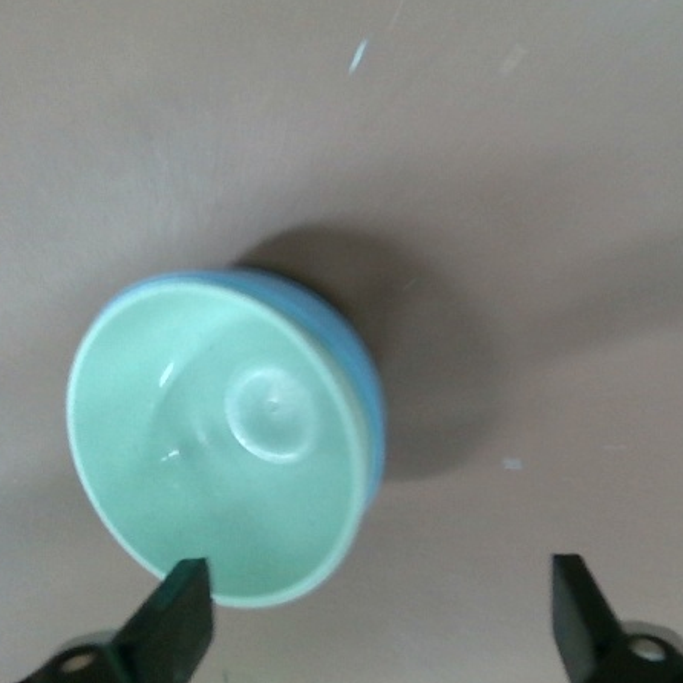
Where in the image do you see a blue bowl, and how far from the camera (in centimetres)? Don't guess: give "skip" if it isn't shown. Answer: (363, 372), 24.1 cm
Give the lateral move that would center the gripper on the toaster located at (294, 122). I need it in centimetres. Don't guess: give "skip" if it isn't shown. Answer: skip
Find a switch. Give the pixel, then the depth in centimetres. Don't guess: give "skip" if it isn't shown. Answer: skip
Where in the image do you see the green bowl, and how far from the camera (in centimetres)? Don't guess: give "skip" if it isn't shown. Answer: (218, 443), 27.7 cm
